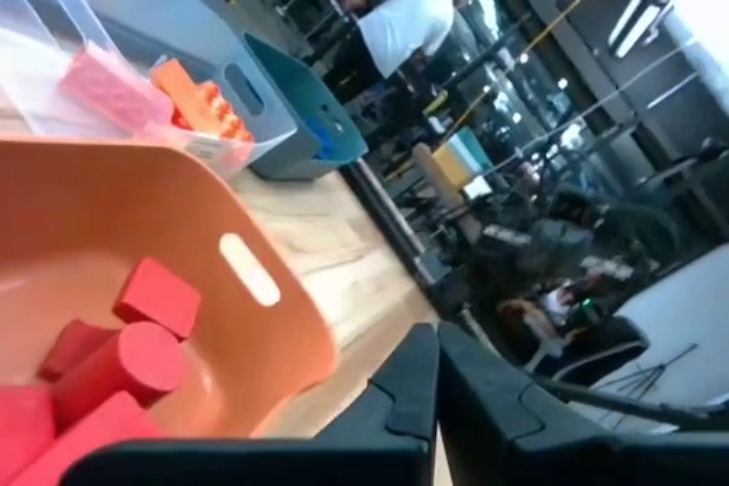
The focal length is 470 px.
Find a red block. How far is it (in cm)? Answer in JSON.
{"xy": [160, 299], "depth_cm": 20.1}
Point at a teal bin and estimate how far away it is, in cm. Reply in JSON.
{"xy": [286, 166], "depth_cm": 50.3}
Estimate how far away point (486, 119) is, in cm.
402.6
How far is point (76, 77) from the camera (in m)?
0.318
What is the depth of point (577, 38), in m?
4.021
